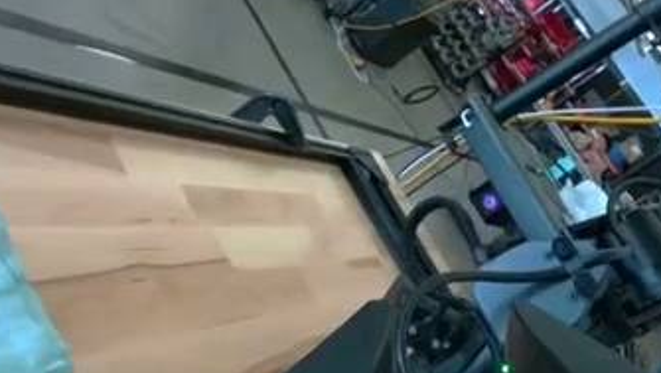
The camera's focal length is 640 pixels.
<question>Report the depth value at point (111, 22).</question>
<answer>approximately 240 cm</answer>
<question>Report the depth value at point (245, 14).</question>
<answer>approximately 344 cm</answer>
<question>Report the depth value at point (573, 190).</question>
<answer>approximately 133 cm</answer>
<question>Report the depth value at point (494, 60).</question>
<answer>approximately 457 cm</answer>
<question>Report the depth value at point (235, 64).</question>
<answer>approximately 297 cm</answer>
